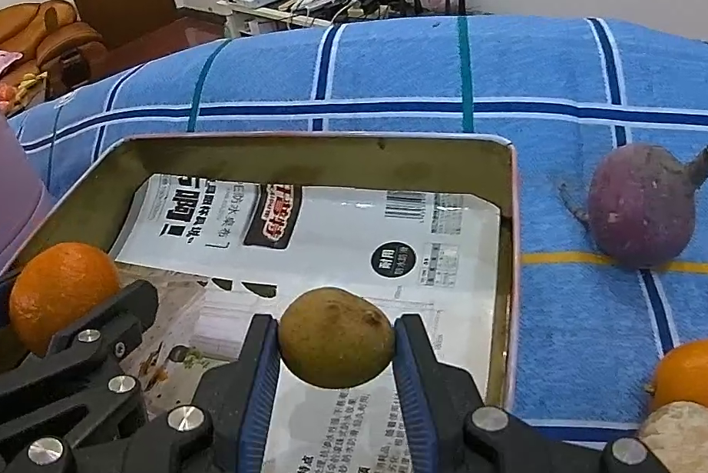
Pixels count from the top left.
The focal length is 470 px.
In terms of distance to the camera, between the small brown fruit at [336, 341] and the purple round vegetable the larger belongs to the purple round vegetable.
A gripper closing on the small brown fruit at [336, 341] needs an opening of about 28 millimetres.
